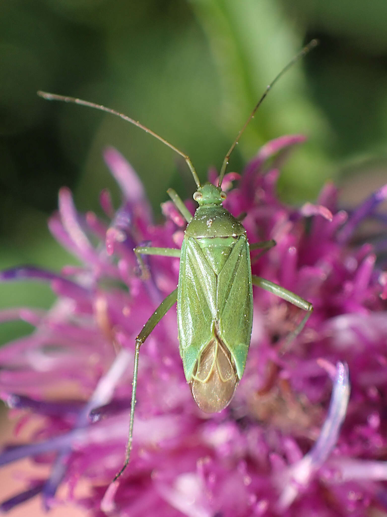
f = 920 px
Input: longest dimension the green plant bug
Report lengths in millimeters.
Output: 11 mm.
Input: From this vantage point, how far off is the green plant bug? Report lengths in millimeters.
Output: Depth: 30 mm.
